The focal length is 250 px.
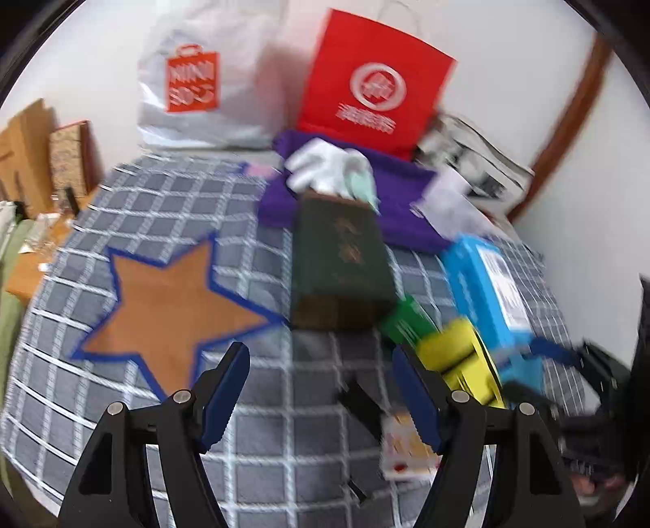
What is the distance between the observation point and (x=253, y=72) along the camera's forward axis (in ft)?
0.745

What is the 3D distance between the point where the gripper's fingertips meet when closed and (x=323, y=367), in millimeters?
76

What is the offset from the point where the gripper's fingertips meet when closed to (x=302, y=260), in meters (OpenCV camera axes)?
(-0.013, -0.051, 0.050)

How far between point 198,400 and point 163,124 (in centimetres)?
39.9

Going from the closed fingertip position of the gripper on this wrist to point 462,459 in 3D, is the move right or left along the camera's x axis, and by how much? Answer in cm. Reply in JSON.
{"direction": "right", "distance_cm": 3.8}

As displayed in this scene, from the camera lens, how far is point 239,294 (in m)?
0.211

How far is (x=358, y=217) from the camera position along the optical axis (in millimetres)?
224

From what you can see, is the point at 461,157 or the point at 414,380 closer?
the point at 414,380

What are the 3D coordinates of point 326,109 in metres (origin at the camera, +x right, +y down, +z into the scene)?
(0.010, -0.292, 0.349)

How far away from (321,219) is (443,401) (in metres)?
0.172

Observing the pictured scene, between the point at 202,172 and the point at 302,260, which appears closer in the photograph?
the point at 302,260

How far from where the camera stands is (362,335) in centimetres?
22.6

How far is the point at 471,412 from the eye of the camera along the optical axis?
0.204ft

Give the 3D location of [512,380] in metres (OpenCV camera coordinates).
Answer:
(0.132, 0.068, 0.125)

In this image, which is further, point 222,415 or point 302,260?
point 302,260

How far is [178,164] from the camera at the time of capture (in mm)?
291

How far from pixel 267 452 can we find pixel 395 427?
0.105 meters

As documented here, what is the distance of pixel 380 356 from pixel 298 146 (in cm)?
33.8

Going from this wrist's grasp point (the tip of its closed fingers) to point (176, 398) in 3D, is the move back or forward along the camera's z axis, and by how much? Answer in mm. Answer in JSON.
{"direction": "back", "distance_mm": 61}

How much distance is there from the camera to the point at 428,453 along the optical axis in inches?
6.36

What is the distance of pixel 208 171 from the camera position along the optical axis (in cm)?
30.0

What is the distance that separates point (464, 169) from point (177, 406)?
56.7 centimetres

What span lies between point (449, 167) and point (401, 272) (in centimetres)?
23.8

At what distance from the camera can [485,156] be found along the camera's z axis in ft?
1.300

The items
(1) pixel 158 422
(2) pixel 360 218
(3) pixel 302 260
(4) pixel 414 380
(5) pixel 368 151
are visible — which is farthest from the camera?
(5) pixel 368 151

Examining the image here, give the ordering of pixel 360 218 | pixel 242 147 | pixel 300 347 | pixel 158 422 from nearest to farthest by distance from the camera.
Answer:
pixel 158 422, pixel 300 347, pixel 360 218, pixel 242 147

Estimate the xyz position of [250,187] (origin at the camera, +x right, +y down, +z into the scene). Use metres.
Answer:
(-0.092, -0.124, 0.301)
